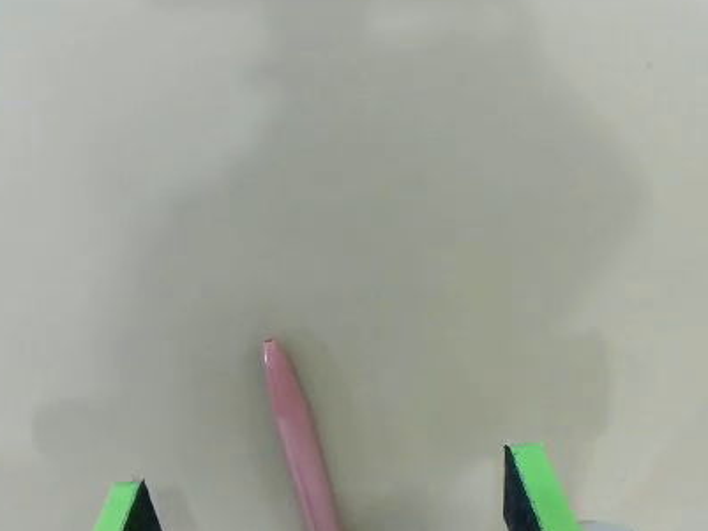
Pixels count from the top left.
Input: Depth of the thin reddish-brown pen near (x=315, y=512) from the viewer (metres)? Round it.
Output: 0.17 metres
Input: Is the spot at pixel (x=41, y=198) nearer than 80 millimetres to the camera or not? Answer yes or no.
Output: no
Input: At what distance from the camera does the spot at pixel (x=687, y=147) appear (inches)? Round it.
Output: 6 inches
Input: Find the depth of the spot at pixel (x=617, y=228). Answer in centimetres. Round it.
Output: 15 centimetres
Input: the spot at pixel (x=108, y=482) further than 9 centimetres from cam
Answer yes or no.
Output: yes
